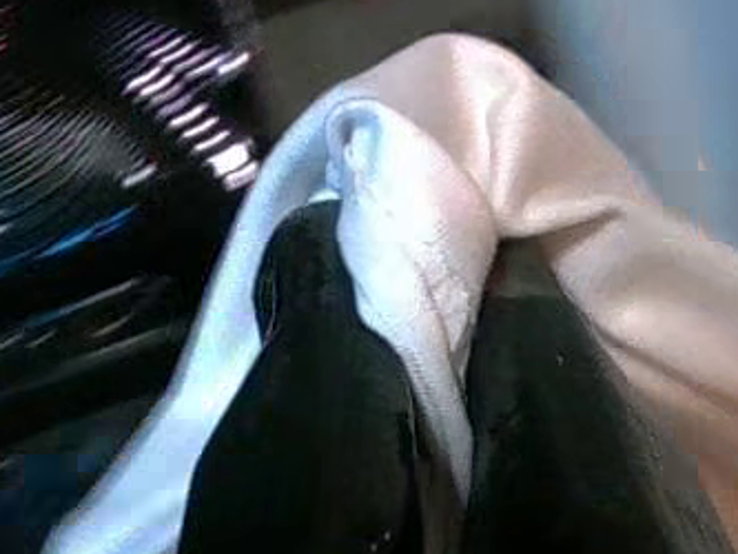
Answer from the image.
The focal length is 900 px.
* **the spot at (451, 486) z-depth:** 7 centimetres
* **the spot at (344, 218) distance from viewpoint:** 8 centimetres
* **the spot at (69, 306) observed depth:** 78 centimetres
